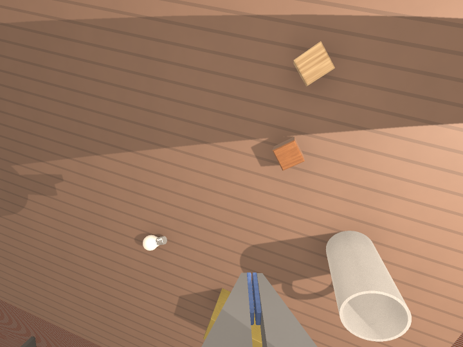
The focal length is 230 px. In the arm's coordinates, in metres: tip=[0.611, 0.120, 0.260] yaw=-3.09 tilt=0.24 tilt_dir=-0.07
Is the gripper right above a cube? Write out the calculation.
Cube: pixel (288, 153)
Where the gripper would land: (278, 163)
Error right in the image ≈ 0.013 m
Error up in the image ≈ 0.021 m
Image right, in the arm's axes = (cos(yaw), sin(yaw)) = (cos(-3.09), sin(-3.09)) = (-0.999, -0.052)
Image up, in the arm's axes = (-sin(yaw), cos(yaw)) = (0.052, -0.999)
Move = error right × image right + error up × image up = 0.013 × (-0.999, -0.052) + 0.021 × (0.052, -0.999) = (-0.012, -0.022) m
Goal = tip + move = (0.611, 0.120) + (-0.012, -0.022) = (0.599, 0.098) m
Distance to move = √((-0.012)² + (-0.022)²) = 0.025 m
Lined up (within 0.02 m)? 0.025 ≥ 0.02, so no
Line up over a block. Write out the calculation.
Block: pixel (314, 63)
Where the gripper would land: (278, 163)
Error right in the image ≈ 0.032 m
Error up in the image ≈ 0.123 m
Image right, in the arm's axes = (cos(yaw), sin(yaw)) = (cos(-3.09), sin(-3.09)) = (-0.999, -0.052)
Image up, in the arm's axes = (-sin(yaw), cos(yaw)) = (0.052, -0.999)
Move = error right × image right + error up × image up = 0.032 × (-0.999, -0.052) + 0.123 × (0.052, -0.999) = (-0.026, -0.125) m
Goal = tip + move = (0.611, 0.120) + (-0.026, -0.125) = (0.585, -0.005) m
Distance to move = √((-0.026)² + (-0.125)²) = 0.128 m
Already lined up (within 0.02 m)? 0.128 ≥ 0.02, so no
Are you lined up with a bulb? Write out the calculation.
Bulb: pixel (153, 241)
Where the gripper would land: (278, 163)
Error right in the image ≈ -0.201 m
Error up in the image ≈ -0.149 m
Image right, in the arm's axes = (cos(yaw), sin(yaw)) = (cos(-3.09), sin(-3.09)) = (-0.999, -0.052)
Image up, in the arm's axes = (-sin(yaw), cos(yaw)) = (0.052, -0.999)
Move = error right × image right + error up × image up = -0.201 × (-0.999, -0.052) + (-0.149) × (0.052, -0.999) = (0.193, 0.159) m
Goal = tip + move = (0.611, 0.120) + (0.193, 0.159) = (0.804, 0.279) m
Distance to move = √(0.193² + 0.159²) = 0.250 m
Lined up (within 0.02 m)? 0.250 ≥ 0.02, so no
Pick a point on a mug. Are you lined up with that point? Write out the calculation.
Mug: pixel (362, 277)
Where the gripper would land: (278, 163)
Error right in the image ≈ 0.099 m
Error up in the image ≈ -0.093 m
Image right, in the arm's axes = (cos(yaw), sin(yaw)) = (cos(-3.09), sin(-3.09)) = (-0.999, -0.052)
Image up, in the arm's axes = (-sin(yaw), cos(yaw)) = (0.052, -0.999)
Move = error right × image right + error up × image up = 0.099 × (-0.999, -0.052) + (-0.093) × (0.052, -0.999) = (-0.104, 0.088) m
Goal = tip + move = (0.611, 0.120) + (-0.104, 0.088) = (0.507, 0.208) m
Distance to move = √((-0.104)² + 0.088²) = 0.136 m
Lined up (within 0.02 m)? 0.136 ≥ 0.02, so no
